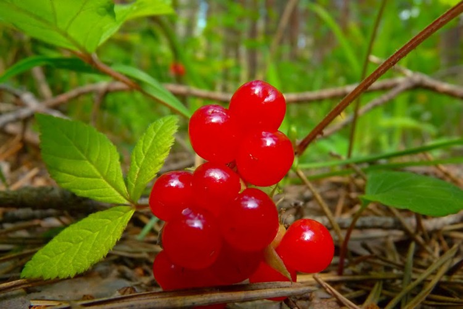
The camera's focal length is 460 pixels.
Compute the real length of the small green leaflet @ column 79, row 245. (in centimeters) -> 1.8cm
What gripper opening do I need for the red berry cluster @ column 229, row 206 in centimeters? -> 2.3cm
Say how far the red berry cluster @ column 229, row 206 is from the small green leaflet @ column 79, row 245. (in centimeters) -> 2.2cm
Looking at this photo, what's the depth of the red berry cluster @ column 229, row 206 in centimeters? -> 5.7cm
